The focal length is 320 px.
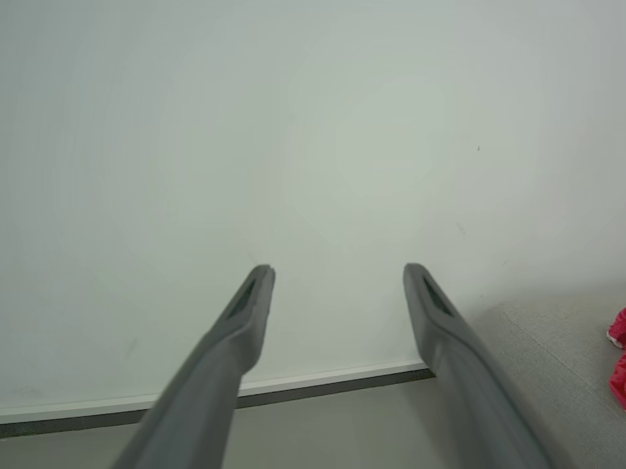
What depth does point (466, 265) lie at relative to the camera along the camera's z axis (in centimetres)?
70.1

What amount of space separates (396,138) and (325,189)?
15.0cm

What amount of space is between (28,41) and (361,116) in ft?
1.433

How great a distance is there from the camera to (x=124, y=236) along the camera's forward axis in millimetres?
494

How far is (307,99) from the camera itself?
0.484 m

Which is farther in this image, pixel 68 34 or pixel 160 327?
pixel 160 327

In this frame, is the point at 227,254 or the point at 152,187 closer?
the point at 152,187

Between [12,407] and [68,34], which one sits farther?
[12,407]

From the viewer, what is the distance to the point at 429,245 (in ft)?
2.138

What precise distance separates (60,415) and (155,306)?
0.290m

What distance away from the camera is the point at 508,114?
1.890 ft

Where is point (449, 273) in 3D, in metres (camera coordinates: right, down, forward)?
(0.307, 0.089, 0.697)

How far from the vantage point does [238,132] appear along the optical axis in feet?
1.569

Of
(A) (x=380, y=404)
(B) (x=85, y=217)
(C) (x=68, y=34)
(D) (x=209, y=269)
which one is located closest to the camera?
(C) (x=68, y=34)

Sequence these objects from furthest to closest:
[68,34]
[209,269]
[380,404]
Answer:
[380,404] → [209,269] → [68,34]

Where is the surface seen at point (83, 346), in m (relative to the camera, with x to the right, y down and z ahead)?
(-0.394, 0.194, 0.547)

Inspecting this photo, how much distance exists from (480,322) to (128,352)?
0.674 m

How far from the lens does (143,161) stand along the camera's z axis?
461mm

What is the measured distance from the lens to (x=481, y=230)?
67.0 cm

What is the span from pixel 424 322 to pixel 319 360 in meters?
0.676

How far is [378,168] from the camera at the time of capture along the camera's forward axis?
555 mm

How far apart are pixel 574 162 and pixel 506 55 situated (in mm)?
312

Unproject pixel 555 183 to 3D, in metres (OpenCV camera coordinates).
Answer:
(0.536, -0.114, 0.670)
